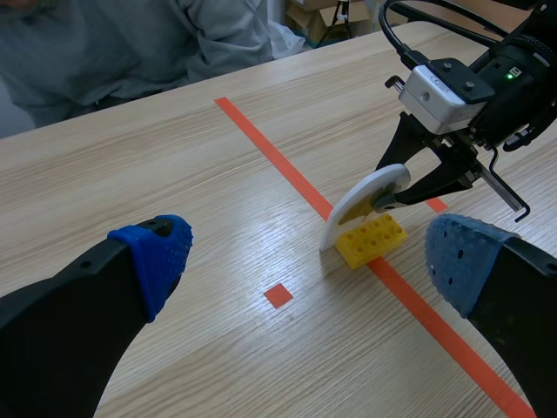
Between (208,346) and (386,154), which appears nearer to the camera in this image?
(208,346)

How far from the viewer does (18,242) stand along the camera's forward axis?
349 mm

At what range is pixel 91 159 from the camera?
432 mm

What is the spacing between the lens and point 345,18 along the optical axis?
217.7 centimetres

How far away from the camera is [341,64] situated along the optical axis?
23.82 inches

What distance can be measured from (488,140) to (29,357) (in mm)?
304

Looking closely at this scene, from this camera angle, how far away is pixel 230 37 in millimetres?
686

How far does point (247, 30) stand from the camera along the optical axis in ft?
2.197

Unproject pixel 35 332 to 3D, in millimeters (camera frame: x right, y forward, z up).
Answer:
(-45, 62, -21)

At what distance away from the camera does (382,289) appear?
32.2cm

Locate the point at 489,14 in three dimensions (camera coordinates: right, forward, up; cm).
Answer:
(48.3, 78.7, 47.0)

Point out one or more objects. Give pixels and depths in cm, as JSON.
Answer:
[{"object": "tan leaf", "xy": [356, 210], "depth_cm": 30.5}]

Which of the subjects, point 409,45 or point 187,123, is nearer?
point 187,123

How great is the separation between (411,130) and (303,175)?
0.158 meters

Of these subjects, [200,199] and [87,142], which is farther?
[87,142]

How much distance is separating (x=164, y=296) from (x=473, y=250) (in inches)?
3.58

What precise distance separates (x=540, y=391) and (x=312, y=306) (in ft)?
0.780

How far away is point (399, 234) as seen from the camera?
33.8 centimetres
